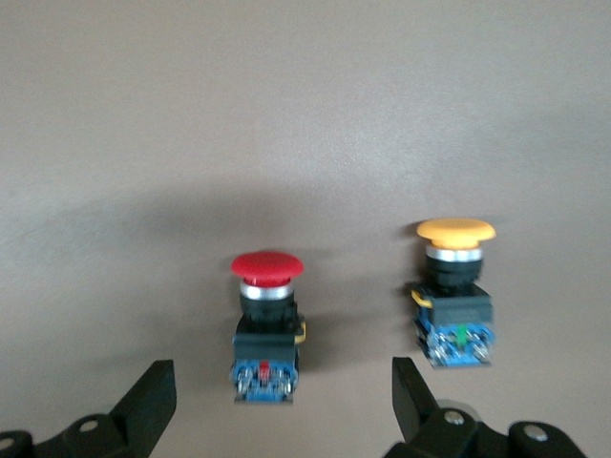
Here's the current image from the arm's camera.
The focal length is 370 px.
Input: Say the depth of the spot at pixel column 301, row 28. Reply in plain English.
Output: The camera sees the spot at pixel column 301, row 28 at a depth of 0.202 m.
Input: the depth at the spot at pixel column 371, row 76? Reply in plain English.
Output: Measured from the camera, the spot at pixel column 371, row 76 is 0.206 m away.
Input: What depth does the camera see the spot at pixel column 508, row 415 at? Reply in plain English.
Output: From where the picture was taken, the spot at pixel column 508, row 415 is about 0.233 m away.
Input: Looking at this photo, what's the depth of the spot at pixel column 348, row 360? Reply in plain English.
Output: The photo places the spot at pixel column 348, row 360 at a depth of 0.227 m.
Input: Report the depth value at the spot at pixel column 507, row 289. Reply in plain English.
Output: The distance between the lens and the spot at pixel column 507, row 289 is 0.223 m.
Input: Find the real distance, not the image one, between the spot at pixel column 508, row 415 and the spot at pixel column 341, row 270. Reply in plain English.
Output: The spot at pixel column 508, row 415 and the spot at pixel column 341, row 270 are 0.144 m apart.
